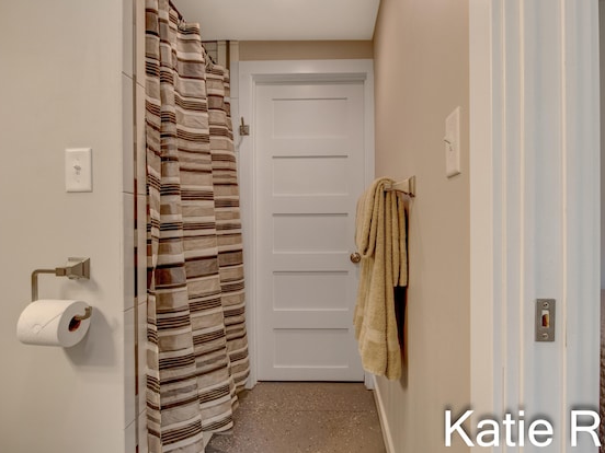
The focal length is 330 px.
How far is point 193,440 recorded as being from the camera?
4.44ft

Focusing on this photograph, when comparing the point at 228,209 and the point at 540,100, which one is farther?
the point at 228,209

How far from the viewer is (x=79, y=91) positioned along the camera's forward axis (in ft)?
3.05

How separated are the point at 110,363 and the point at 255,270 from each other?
1302mm

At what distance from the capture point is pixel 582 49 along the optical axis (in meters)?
0.48

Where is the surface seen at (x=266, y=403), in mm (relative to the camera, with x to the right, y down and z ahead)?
(-211, 1065, 1982)

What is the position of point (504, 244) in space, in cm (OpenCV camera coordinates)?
(32, 3, 50)

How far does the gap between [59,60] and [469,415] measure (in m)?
1.31

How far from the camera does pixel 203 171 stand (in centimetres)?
159

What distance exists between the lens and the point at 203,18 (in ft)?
6.30

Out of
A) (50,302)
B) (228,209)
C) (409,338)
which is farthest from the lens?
(228,209)

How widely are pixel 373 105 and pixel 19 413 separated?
218cm

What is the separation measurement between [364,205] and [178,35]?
3.95 feet

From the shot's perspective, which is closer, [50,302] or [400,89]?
[50,302]

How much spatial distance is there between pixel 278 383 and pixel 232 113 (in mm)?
1834

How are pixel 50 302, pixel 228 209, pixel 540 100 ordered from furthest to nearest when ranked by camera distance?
pixel 228 209, pixel 50 302, pixel 540 100

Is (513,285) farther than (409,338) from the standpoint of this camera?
No

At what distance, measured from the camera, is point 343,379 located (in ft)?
7.20

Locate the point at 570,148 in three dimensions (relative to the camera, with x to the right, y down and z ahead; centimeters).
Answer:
(42, -12, 49)

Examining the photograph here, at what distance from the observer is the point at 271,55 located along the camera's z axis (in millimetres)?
2145

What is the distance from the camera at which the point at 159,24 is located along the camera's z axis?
1.35 meters

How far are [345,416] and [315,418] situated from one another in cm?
17

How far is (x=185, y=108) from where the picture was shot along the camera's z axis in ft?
5.14
